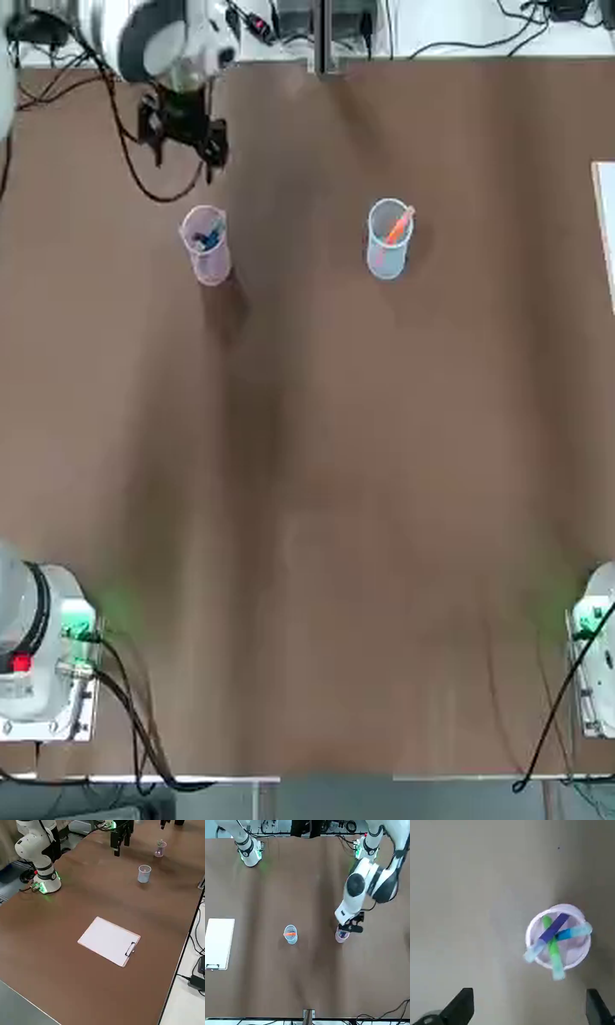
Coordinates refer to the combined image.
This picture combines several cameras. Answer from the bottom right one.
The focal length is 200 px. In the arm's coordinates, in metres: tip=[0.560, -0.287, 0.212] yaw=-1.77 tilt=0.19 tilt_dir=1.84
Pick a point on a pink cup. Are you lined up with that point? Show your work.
Pink cup: pixel (533, 925)
Spot straight below the gripper: (554, 941)
Offset right in the picture ≈ -0.027 m
Offset up in the picture ≈ 0.027 m
Picture right, in the arm's axes = (cos(yaw), sin(yaw)) = (cos(-1.77), sin(-1.77)) = (-0.198, -0.980)
Picture up, in the arm's axes = (-sin(yaw), cos(yaw)) = (0.980, -0.198)
Move = offset right · picture right + offset up · picture up = -0.027 · (-0.198, -0.980) + 0.027 · (0.980, -0.198) = (0.032, 0.021) m
Target = tip + move = (0.560, -0.287) + (0.032, 0.021) = (0.592, -0.266) m
Length of the move = √(0.032² + 0.021²) = 0.038 m
Lined up (within 0.02 m)? 0.038 ≥ 0.02, so no
